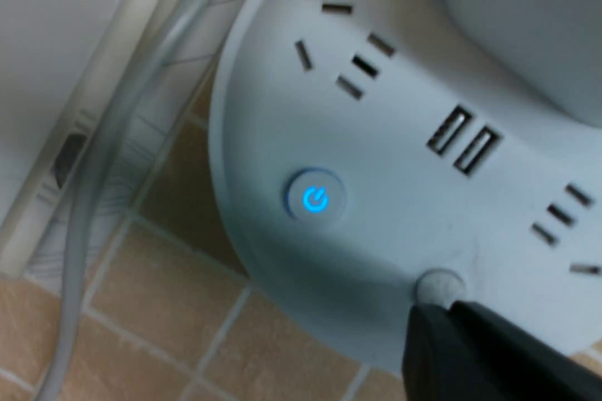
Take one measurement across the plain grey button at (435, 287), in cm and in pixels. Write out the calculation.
Physical size ≈ 1.3 cm
Endpoints: (416, 284), (466, 292)
Size in the image = √((466 − 416)² + (292 − 284)²) = 51 px
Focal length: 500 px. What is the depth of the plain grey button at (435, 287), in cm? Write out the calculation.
Distance = focal length × physical size ÷ size in the image = 500 × 1.3 ÷ 51 = 12.7 cm
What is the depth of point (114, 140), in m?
0.163
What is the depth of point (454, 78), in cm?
12.6
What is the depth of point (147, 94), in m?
0.160
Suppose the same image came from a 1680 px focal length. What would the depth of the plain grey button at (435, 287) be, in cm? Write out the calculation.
Distance = focal length × physical size ÷ size in the image = 1680 × 1.3 ÷ 51 = 42.8 cm
